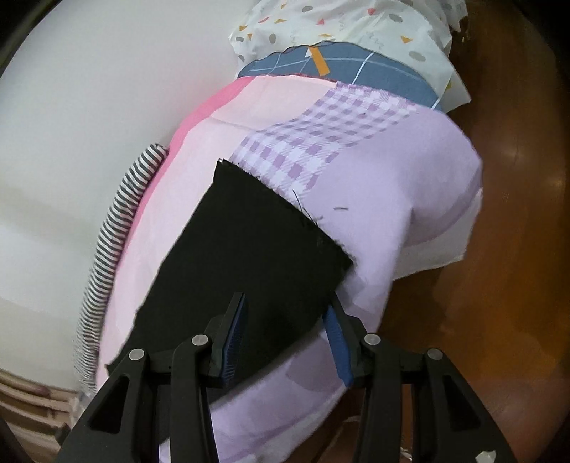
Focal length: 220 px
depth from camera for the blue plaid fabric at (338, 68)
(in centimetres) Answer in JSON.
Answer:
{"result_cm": 26.2}
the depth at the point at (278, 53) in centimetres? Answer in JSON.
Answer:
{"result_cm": 37.3}
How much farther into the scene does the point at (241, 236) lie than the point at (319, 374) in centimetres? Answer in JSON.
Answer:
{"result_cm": 5.4}
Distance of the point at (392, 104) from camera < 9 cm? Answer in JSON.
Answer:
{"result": false}
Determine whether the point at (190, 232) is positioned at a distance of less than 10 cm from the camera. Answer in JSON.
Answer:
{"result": false}
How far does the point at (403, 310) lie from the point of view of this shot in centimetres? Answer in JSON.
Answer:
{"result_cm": 49.5}
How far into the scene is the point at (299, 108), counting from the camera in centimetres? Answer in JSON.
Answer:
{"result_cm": 27.1}
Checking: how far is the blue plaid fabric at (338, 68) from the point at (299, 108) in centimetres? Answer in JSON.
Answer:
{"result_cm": 11.2}
